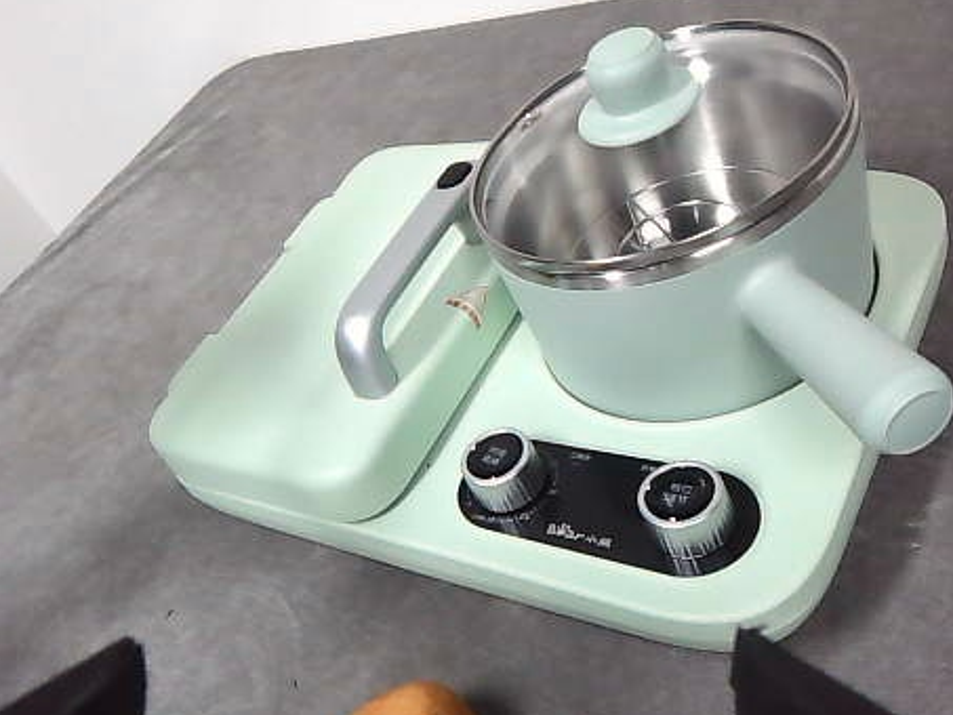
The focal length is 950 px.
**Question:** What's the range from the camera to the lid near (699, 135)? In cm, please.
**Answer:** About 40.3 centimeters

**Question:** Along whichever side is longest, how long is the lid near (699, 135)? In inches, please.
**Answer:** About 6.0 inches

